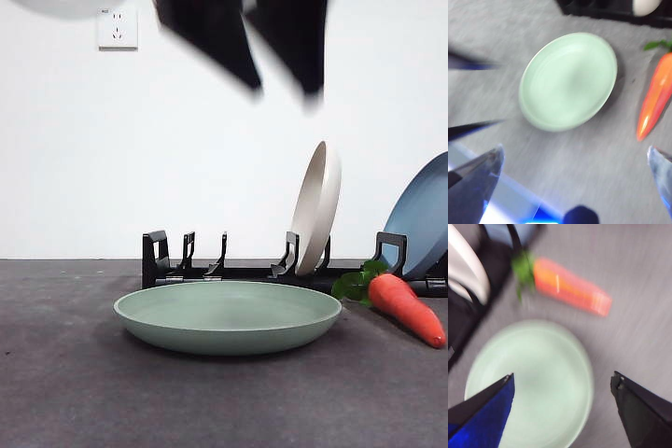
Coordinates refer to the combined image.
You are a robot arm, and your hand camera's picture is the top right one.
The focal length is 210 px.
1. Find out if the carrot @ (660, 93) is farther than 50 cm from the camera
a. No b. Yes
a
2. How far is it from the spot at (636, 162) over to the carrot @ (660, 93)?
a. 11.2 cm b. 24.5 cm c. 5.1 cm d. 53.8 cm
a
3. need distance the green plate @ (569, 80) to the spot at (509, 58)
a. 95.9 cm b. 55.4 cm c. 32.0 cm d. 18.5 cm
d
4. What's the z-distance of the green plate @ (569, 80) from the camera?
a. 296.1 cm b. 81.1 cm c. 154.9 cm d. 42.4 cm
d
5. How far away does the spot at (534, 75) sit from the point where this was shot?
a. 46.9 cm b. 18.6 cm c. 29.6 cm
a
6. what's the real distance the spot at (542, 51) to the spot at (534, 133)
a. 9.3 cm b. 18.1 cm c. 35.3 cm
b
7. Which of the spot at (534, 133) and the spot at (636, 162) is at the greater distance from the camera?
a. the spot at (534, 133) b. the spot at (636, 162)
a
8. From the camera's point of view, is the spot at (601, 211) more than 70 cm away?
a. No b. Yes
a
